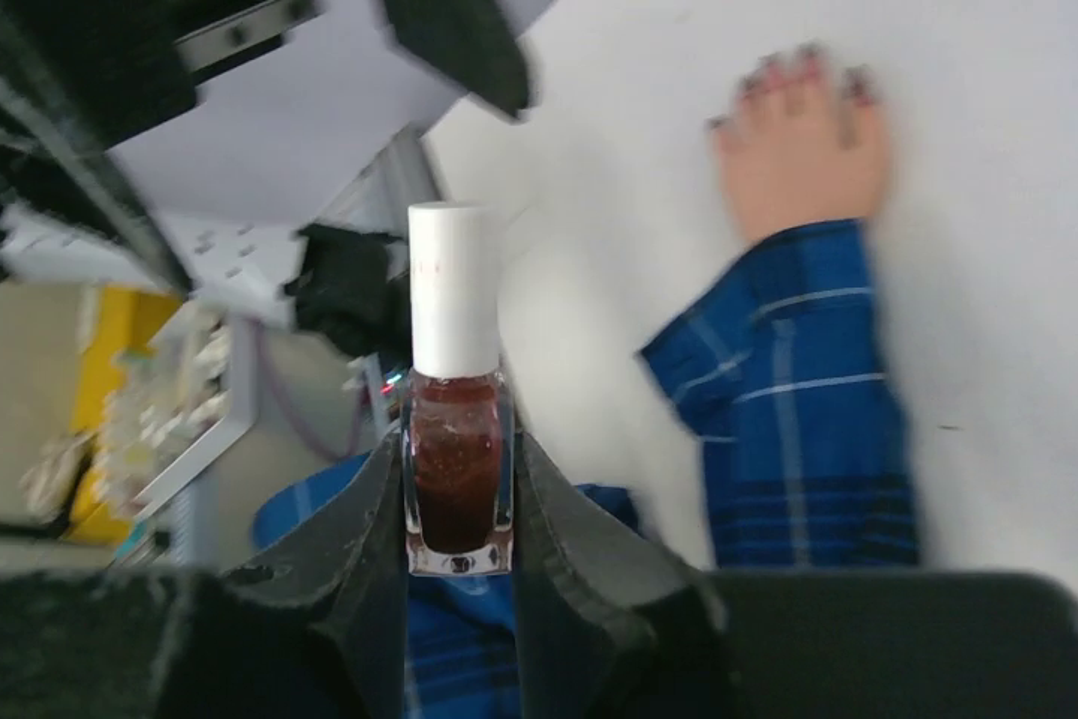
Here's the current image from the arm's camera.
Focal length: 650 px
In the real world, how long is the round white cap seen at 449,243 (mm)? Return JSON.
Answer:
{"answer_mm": 30}
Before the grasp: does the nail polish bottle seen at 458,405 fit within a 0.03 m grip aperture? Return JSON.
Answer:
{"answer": true}
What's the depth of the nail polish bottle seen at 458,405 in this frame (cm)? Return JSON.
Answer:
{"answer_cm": 11.4}
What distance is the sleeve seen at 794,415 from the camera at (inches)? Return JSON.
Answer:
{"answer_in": 11.7}
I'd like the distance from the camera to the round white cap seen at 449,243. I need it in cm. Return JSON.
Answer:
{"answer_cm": 10.9}
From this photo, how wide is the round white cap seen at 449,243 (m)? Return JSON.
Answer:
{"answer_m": 0.015}
